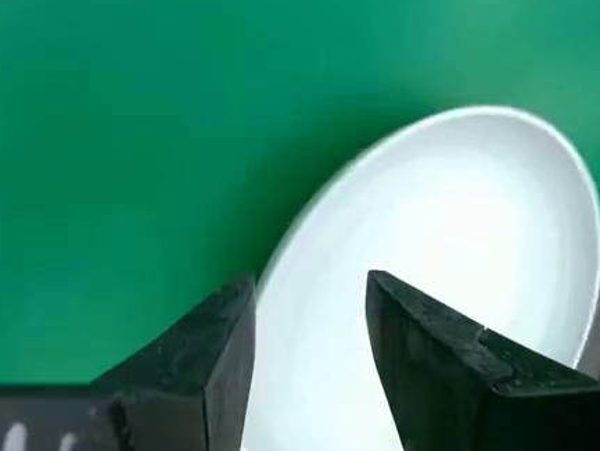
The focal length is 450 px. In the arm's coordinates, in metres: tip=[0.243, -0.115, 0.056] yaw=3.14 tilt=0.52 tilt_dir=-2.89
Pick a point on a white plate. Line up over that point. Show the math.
White plate: pixel (459, 208)
Going straight down, the gripper lands at: (216, 233)
Offset right in the image ≈ 0.122 m
Offset up in the image ≈ -0.003 m
Image right, in the arm's axes = (cos(yaw), sin(yaw)) = (cos(3.14), sin(3.14)) = (-1.000, 0.002)
Image up, in the arm's axes = (-sin(yaw), cos(yaw)) = (-0.002, -1.000)
Move = offset right * image right + offset up * image up = 0.122 * (-1.000, 0.002) + (-0.003) * (-0.002, -1.000) = (-0.122, 0.003) m
Target = tip + move = (0.243, -0.115) + (-0.122, 0.003) = (0.121, -0.112) m
Length of the move = sqrt((-0.122)^2 + 0.003^2) = 0.122 m
Lined up before the move (within 0.02 m)? 0.122 >= 0.02, so no
